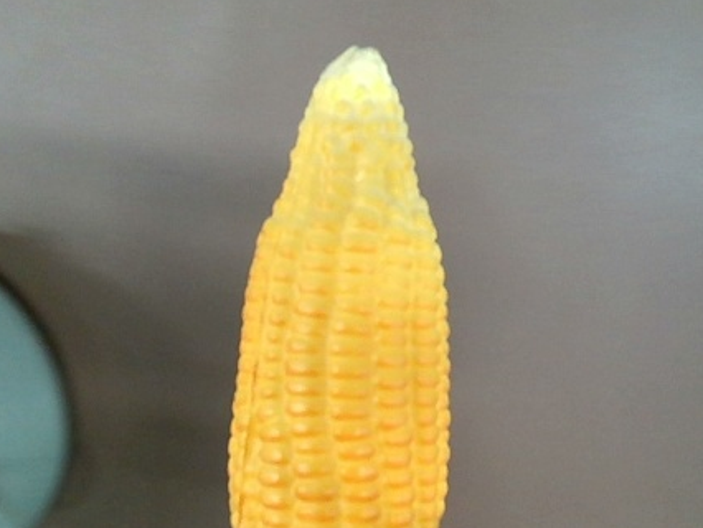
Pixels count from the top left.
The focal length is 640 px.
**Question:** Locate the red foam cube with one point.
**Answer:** Can't see any red foam cube.

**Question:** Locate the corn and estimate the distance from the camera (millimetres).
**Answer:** x=337, y=393, 113mm

